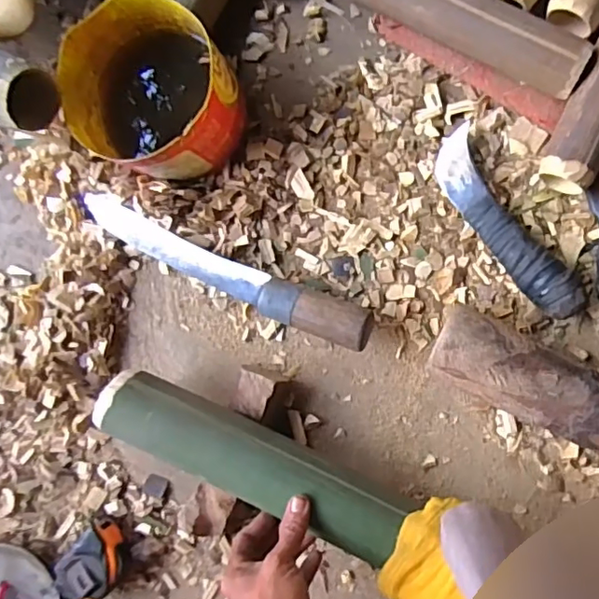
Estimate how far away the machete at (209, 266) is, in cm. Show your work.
Opposite edges: (86, 210), (370, 337)
True span ≈ 30.9 cm
Span in the image = sqrt((370 - 86)^2 + (337 - 210)^2) = 311 px
Focal length ≈ 560 px
Distance from the camera = focal length * true span / span in the image = 560 * 30.9 / 311 = 55.6 cm
